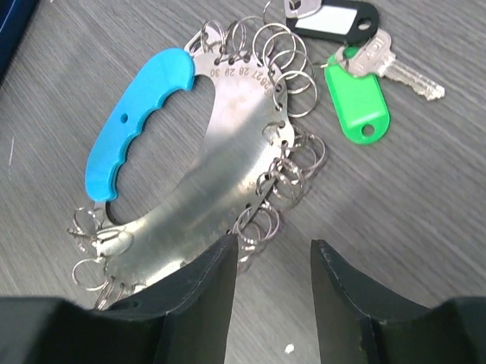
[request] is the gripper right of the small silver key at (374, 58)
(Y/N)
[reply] N
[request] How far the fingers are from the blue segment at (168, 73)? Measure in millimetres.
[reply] 129 millimetres
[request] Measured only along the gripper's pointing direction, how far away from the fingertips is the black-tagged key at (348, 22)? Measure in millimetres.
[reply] 89 millimetres
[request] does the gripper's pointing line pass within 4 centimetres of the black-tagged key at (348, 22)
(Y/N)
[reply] N
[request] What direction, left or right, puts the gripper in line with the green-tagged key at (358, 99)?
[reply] Right
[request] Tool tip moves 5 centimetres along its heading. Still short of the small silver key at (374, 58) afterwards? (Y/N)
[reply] Y
